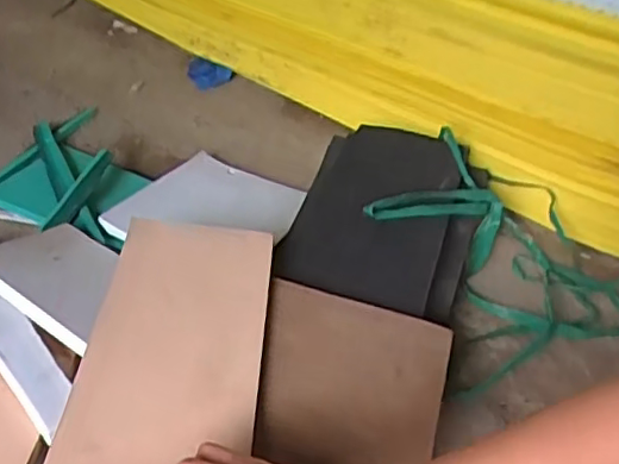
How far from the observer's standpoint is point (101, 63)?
109.0 cm

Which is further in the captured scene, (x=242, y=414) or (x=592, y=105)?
(x=592, y=105)

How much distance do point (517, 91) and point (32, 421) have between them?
660 millimetres

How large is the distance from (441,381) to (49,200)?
464 millimetres

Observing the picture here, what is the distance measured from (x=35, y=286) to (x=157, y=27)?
701mm

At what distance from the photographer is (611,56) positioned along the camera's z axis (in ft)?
2.68

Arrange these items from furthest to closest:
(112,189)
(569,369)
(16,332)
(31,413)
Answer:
(112,189)
(569,369)
(16,332)
(31,413)

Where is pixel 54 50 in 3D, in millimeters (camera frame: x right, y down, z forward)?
(-402, -286, 1091)

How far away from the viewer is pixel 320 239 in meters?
0.81

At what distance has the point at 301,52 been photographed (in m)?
1.02

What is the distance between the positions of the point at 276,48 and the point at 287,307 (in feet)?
1.69

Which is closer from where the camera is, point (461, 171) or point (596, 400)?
point (596, 400)

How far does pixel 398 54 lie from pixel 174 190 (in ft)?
1.26

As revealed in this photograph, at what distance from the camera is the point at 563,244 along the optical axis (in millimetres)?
898

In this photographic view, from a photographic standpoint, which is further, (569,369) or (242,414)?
(569,369)

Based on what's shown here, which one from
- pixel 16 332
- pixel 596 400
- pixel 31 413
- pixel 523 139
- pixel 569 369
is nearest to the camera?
pixel 596 400

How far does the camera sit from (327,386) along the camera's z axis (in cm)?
58.9

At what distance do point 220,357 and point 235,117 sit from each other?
510mm

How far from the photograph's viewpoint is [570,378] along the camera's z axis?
2.307 feet

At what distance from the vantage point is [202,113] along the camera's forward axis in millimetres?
998

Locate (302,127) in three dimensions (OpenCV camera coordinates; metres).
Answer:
(-0.010, -0.155, 1.051)

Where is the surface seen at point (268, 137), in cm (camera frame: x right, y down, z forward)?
(-5.9, -13.7, 101.4)

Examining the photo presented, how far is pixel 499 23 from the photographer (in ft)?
2.86
